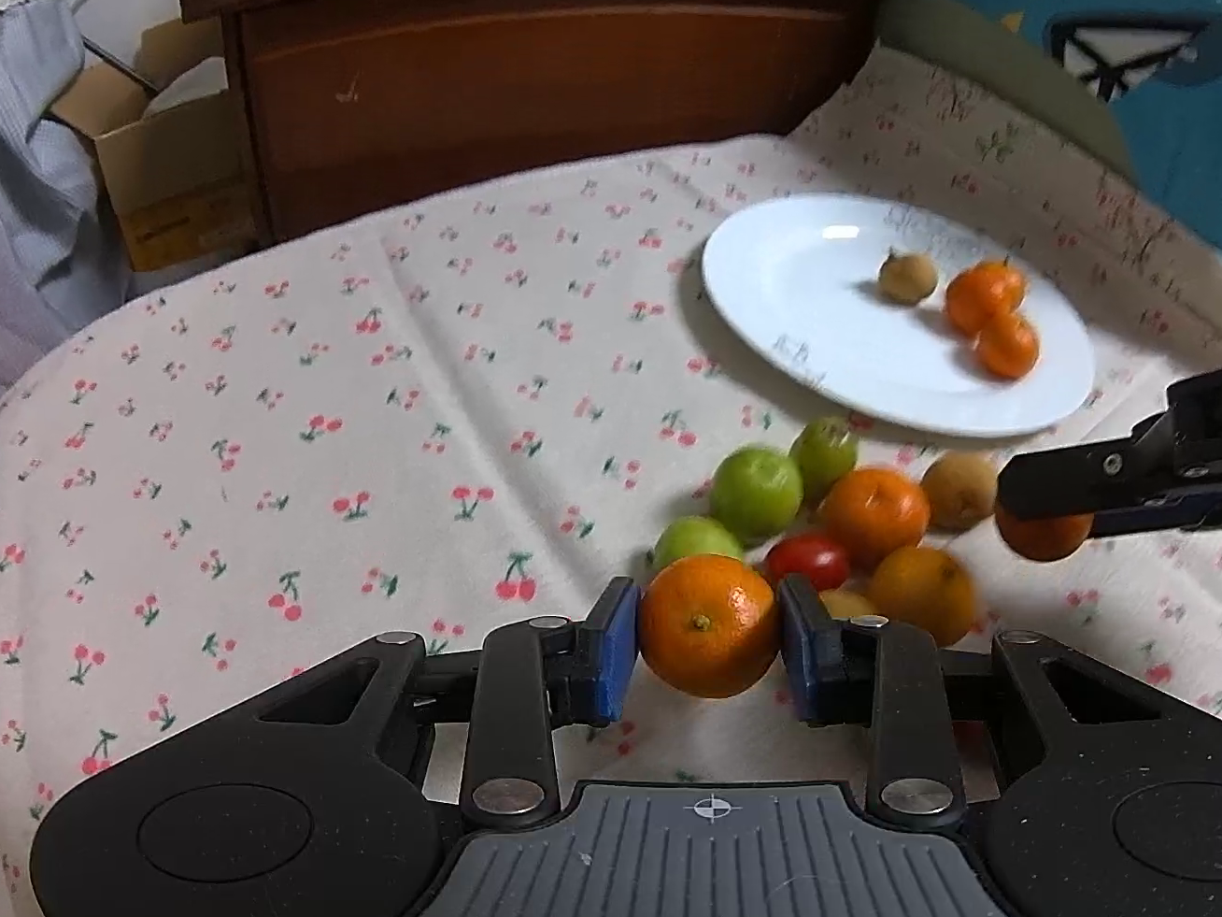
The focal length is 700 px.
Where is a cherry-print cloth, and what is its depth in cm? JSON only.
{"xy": [440, 417], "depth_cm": 25.2}
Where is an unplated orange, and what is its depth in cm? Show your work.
Location: (710, 620)
Endpoints: (709, 554), (709, 697)
Size in the image = 697 - 554 = 143 px
True size ≈ 3.0 cm
Depth = focal length × true size / size in the image = 700 × 3.0 / 143 = 14.7 cm
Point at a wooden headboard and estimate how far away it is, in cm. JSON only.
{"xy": [398, 67], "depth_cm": 34.5}
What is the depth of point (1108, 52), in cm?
32.3
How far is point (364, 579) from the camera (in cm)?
19.7
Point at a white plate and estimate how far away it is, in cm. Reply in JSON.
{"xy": [788, 269], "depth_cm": 35.1}
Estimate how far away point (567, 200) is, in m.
0.384
